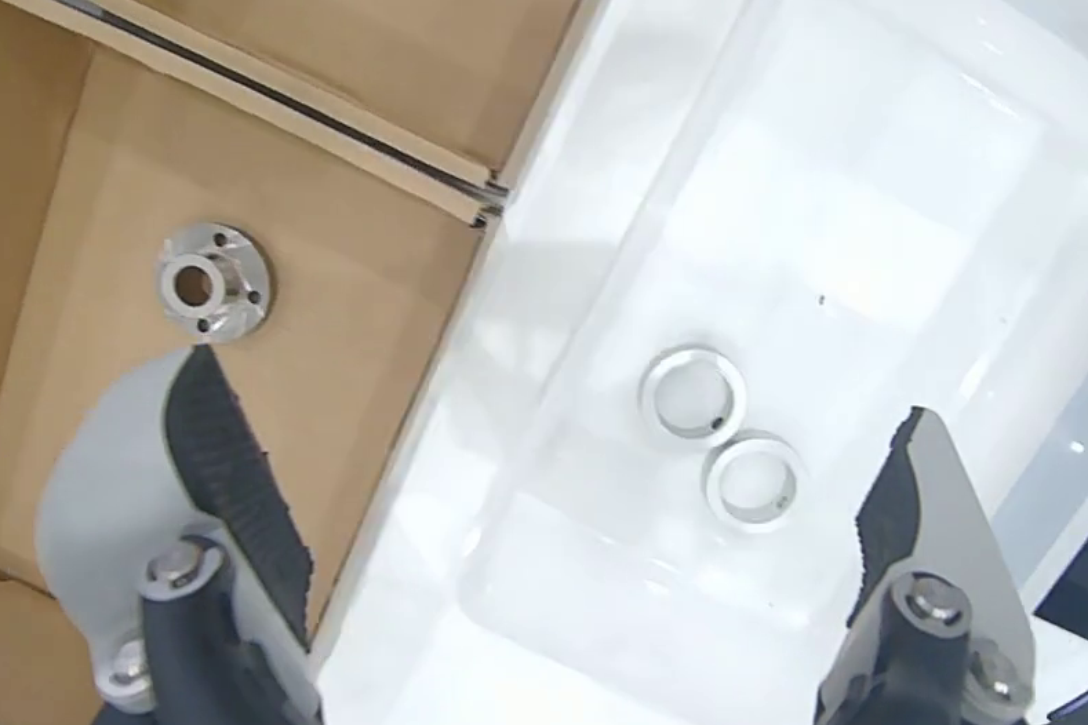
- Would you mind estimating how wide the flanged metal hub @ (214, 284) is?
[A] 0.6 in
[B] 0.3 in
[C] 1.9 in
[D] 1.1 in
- [C] 1.9 in
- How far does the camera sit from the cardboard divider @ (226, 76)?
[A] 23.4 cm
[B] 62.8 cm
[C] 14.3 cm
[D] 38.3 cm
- [A] 23.4 cm
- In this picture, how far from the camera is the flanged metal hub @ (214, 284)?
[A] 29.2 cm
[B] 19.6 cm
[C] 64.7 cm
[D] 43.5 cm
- [A] 29.2 cm
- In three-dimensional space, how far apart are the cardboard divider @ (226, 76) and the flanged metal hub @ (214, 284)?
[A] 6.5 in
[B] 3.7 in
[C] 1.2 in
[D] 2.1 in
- [B] 3.7 in
